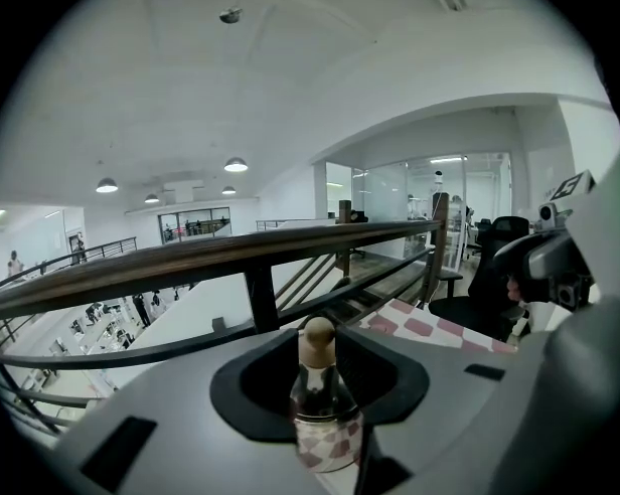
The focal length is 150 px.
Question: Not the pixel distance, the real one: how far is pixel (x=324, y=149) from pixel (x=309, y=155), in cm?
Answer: 43.1 centimeters

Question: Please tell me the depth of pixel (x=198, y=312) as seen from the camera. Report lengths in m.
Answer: 1.428 meters

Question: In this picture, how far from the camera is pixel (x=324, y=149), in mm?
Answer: 2279 millimeters

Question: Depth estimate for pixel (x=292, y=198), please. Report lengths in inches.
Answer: 151.9 inches

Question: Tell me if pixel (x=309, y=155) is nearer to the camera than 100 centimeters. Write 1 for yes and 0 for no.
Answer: 0

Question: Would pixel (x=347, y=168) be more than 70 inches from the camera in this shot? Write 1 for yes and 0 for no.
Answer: 1

